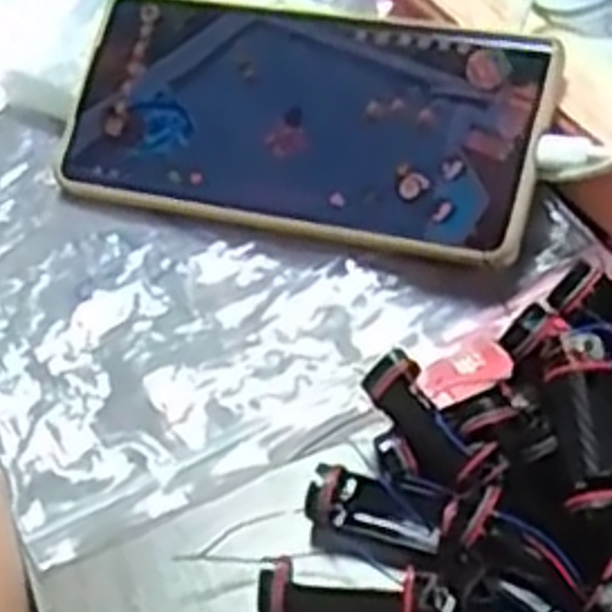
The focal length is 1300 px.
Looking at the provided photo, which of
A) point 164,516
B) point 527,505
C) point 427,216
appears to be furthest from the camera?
point 427,216

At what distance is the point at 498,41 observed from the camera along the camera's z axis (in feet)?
1.371

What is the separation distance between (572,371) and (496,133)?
10.5 centimetres

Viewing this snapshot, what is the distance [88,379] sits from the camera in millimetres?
400

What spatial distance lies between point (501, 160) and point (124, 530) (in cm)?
16.1

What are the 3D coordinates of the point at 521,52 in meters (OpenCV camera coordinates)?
(0.067, -0.079, 0.411)

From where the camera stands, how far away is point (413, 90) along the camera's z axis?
419 millimetres

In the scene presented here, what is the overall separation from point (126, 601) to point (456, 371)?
0.389 feet

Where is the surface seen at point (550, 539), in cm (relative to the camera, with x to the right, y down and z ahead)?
(6.2, 5.9, 32.6)

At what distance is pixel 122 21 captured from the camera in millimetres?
465

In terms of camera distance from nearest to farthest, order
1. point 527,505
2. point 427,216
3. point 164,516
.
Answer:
point 527,505 → point 164,516 → point 427,216

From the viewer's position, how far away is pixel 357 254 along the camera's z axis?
1.367 ft

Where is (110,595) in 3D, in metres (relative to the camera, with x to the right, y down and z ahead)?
(-0.054, 0.080, 0.354)

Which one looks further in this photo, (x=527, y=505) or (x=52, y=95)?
(x=52, y=95)

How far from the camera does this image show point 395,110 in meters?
0.419

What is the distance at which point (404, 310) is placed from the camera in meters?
0.404

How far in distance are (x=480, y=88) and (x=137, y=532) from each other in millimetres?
175

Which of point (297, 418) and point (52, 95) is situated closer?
point (297, 418)

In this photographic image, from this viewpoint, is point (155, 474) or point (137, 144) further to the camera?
point (137, 144)

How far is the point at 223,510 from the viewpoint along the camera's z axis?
366 millimetres

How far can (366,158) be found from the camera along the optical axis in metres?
0.417

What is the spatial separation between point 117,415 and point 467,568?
121 mm

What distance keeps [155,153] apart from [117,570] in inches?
5.91
